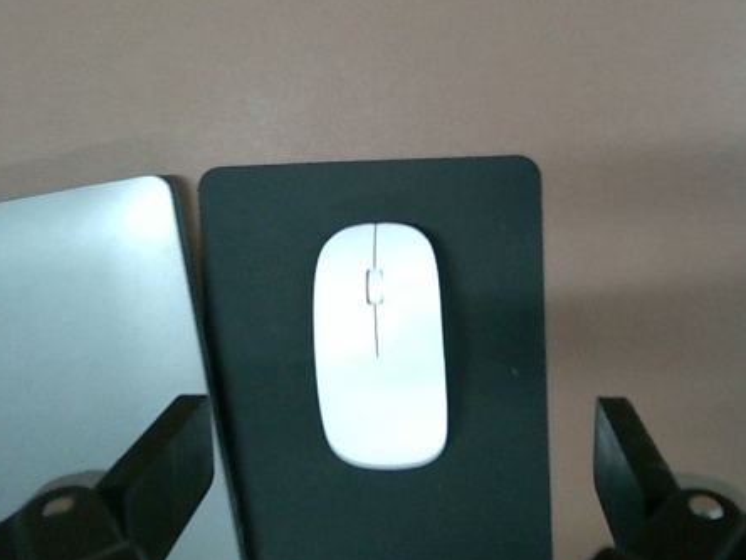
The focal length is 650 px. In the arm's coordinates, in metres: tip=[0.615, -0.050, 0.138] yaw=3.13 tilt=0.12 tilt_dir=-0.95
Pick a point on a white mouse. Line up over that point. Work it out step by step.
White mouse: at (380, 345)
Spot straight below the gripper: (441, 324)
Offset right in the picture ≈ -0.028 m
Offset up in the picture ≈ -0.008 m
Picture right, in the arm's axes = (cos(yaw), sin(yaw)) = (cos(3.13), sin(3.13)) = (-1.000, 0.012)
Picture up, in the arm's axes = (-sin(yaw), cos(yaw)) = (-0.012, -1.000)
Move = offset right × picture right + offset up × picture up = -0.028 × (-1.000, 0.012) + (-0.008) × (-0.012, -1.000) = (0.028, 0.008) m
Target = tip + move = (0.615, -0.050) + (0.028, 0.008) = (0.643, -0.042) m
Length of the move = √(0.028² + 0.008²) = 0.029 m
Already lined up (within 0.02 m)? 0.029 ≥ 0.02, so no
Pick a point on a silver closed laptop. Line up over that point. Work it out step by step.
Silver closed laptop: at (37, 348)
Spot straight below the gripper: (441, 324)
Offset right in the picture ≈ -0.193 m
Offset up in the picture ≈ -0.010 m
Picture right, in the arm's axes = (cos(yaw), sin(yaw)) = (cos(3.13), sin(3.13)) = (-1.000, 0.012)
Picture up, in the arm's axes = (-sin(yaw), cos(yaw)) = (-0.012, -1.000)
Move = offset right × picture right + offset up × picture up = -0.193 × (-1.000, 0.012) + (-0.010) × (-0.012, -1.000) = (0.193, 0.008) m
Target = tip + move = (0.615, -0.050) + (0.193, 0.008) = (0.808, -0.042) m
Length of the move = √(0.193² + 0.008²) = 0.193 m
Already lined up (within 0.02 m)? 0.193 ≥ 0.02, so no
